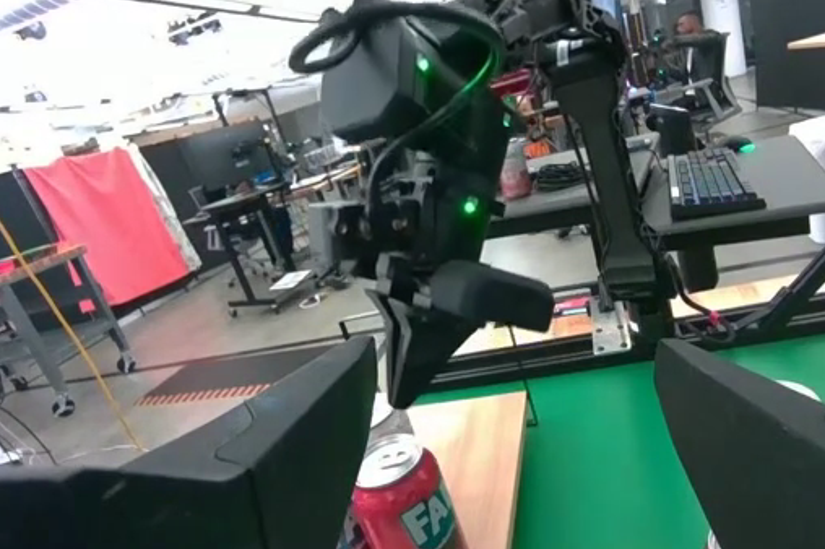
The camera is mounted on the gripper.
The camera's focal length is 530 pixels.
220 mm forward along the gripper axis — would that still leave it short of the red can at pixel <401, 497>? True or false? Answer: False
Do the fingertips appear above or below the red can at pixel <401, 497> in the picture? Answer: Above
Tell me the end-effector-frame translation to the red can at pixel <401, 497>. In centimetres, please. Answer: 5.5 to the left; 20.3 down; 17.4 forward
